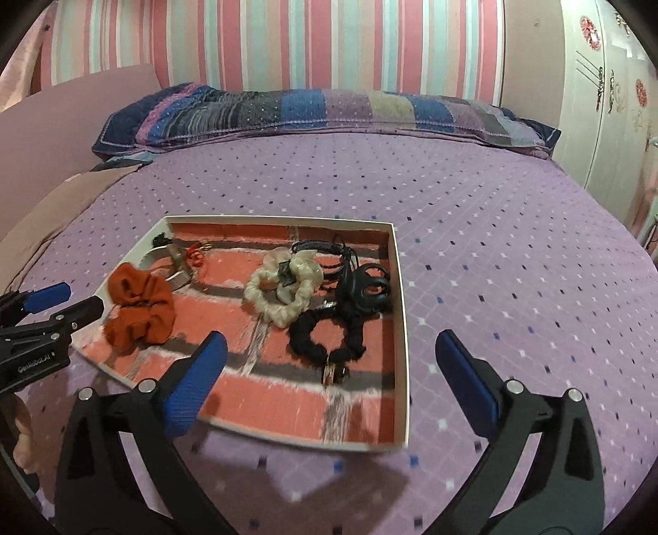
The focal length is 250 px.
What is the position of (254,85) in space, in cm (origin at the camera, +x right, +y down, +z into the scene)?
(-44.4, -106.5, 121.9)

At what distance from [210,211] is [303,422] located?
0.368 metres

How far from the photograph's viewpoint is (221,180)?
0.509m

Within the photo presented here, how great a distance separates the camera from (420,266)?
28.9 cm

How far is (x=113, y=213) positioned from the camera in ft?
1.384

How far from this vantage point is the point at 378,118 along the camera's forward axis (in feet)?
2.618

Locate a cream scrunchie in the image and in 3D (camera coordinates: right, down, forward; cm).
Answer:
(284, 292), at (-4.3, 3.0, 24.4)

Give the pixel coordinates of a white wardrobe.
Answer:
(609, 95)

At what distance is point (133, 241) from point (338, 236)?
346 millimetres

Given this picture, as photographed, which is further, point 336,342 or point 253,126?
point 253,126

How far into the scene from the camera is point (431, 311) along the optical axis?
0.238 m

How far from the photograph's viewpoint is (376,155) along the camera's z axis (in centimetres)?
60.4

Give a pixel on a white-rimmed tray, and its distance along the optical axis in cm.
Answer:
[401,313], 19.7 cm

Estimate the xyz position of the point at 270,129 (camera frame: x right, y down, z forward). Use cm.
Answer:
(-20.5, -47.3, 80.5)

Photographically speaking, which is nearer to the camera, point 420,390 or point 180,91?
point 420,390

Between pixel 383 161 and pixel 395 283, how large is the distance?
42.9cm

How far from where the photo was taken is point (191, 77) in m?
1.130

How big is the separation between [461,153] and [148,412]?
2.969 ft

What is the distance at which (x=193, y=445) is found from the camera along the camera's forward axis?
135 millimetres

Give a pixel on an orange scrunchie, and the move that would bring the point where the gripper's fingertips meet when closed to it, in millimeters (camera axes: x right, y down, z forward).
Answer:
(140, 309), offset (-175, 7, 56)

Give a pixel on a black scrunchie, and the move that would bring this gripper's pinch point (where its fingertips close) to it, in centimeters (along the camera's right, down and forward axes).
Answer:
[325, 338], offset (-0.4, 3.0, 8.8)

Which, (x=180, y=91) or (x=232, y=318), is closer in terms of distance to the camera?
(x=232, y=318)
